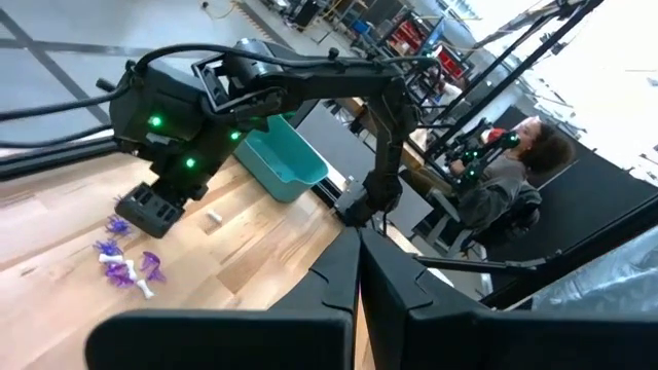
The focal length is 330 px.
### how much distance between gripper fingers and the purple spider seen at <151, 260>
No need to be exact.
Approx. 16 inches

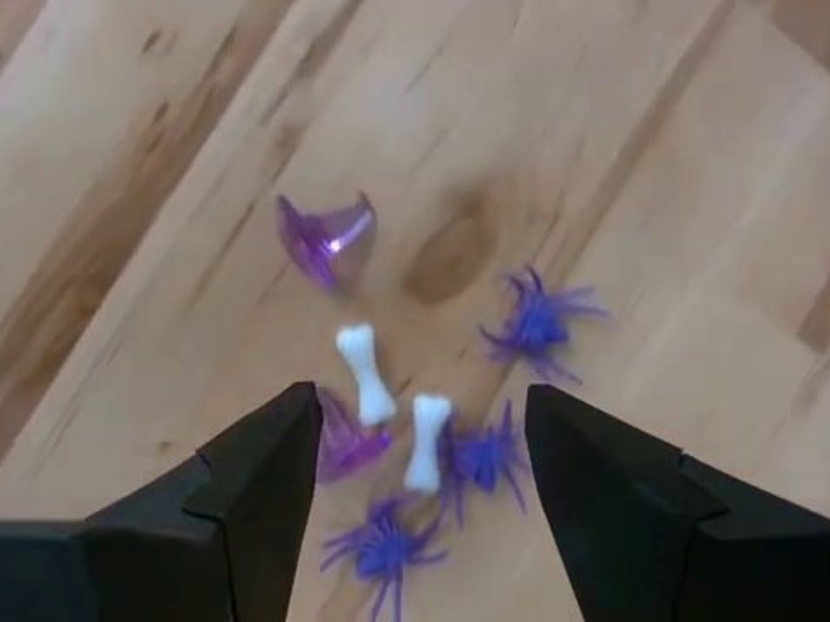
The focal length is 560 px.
### how much distance between gripper fingers and the purple spider seen at <535, 329>
No need to be exact.
Approx. 2 inches

